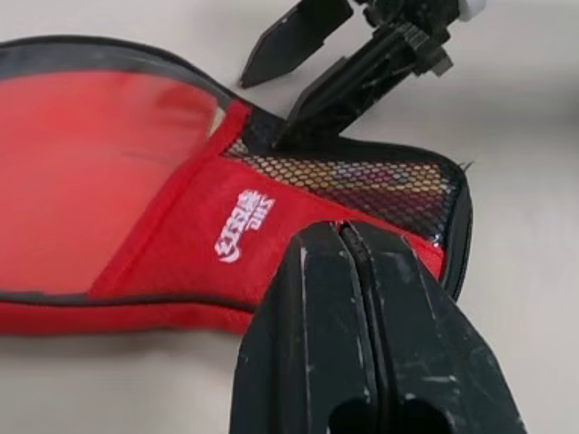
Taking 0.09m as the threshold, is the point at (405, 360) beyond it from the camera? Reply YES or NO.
NO.

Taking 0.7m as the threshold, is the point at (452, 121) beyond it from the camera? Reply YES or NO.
NO.

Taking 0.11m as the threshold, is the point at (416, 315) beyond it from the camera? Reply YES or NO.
NO.

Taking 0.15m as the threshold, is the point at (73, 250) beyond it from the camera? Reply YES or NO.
YES.

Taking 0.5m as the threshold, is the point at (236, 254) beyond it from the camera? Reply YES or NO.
NO.

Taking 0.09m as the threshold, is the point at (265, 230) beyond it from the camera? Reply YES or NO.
YES.

